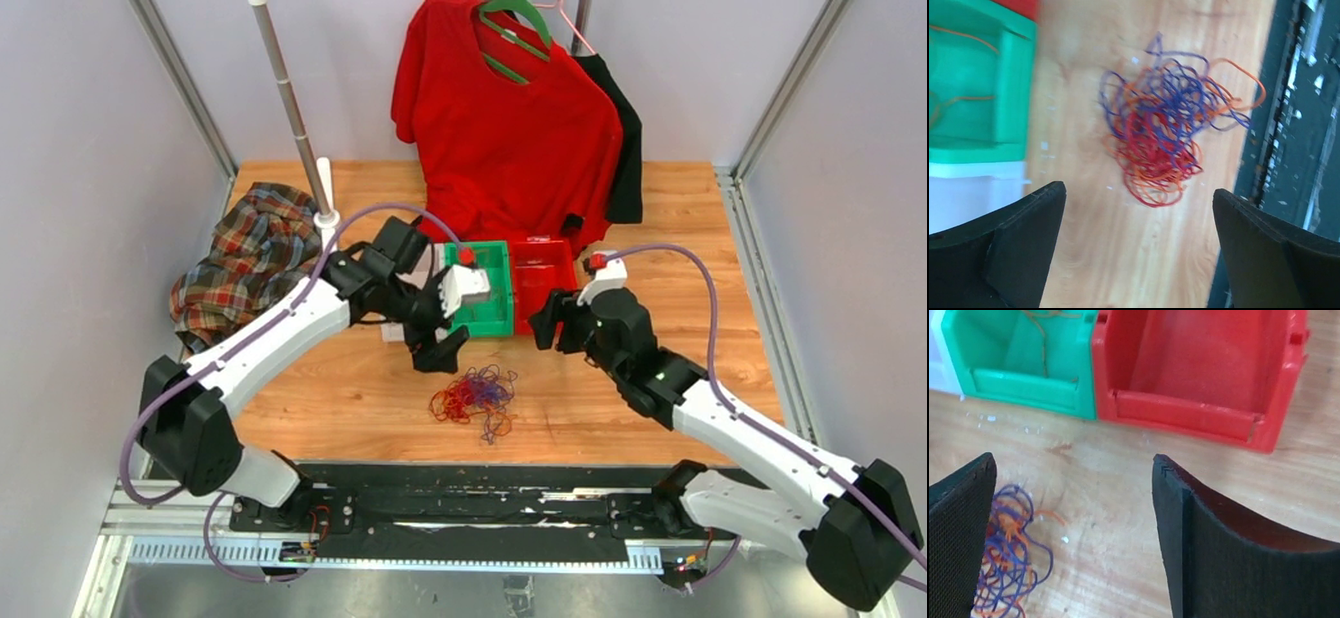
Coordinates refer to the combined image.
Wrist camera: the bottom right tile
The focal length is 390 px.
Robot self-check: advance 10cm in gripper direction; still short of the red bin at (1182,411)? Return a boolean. false
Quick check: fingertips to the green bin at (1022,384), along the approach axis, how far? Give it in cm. Something like 12.7cm.
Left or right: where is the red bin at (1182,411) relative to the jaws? That's right.
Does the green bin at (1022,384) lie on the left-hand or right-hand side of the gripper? The answer is left.
